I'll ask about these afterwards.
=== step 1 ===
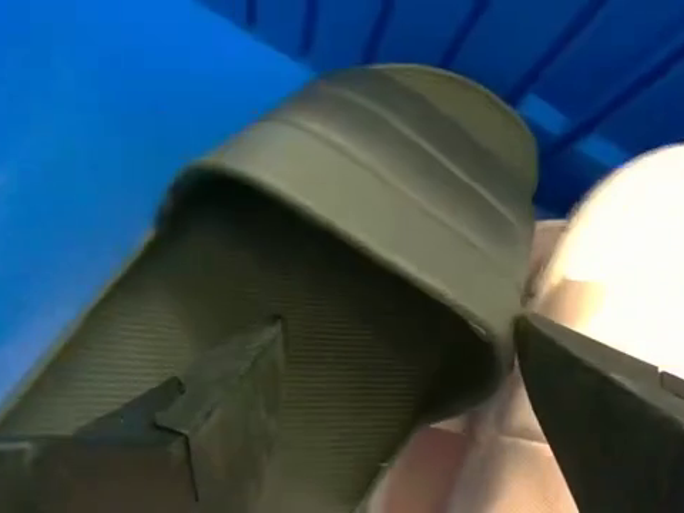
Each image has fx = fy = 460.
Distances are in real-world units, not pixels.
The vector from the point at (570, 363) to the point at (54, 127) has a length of 222 millimetres.
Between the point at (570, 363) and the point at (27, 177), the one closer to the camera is the point at (570, 363).
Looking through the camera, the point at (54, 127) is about 208 millimetres away.
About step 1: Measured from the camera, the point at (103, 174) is 206 millimetres away.
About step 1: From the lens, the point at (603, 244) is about 127 millimetres away.
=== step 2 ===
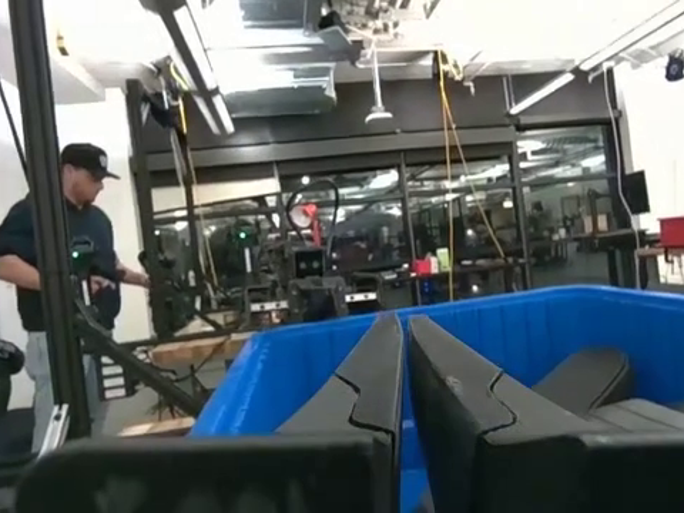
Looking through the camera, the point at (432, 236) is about 5092 millimetres away.
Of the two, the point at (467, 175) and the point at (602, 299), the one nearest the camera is the point at (602, 299).
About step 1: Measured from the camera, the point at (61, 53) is 216 millimetres away.
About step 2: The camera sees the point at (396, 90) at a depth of 5194 millimetres.
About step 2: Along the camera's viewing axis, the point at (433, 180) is 5141 millimetres out.
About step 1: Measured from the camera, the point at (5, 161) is 201 millimetres away.
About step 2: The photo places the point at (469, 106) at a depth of 5191 millimetres.
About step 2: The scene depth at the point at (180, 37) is 2555 millimetres.
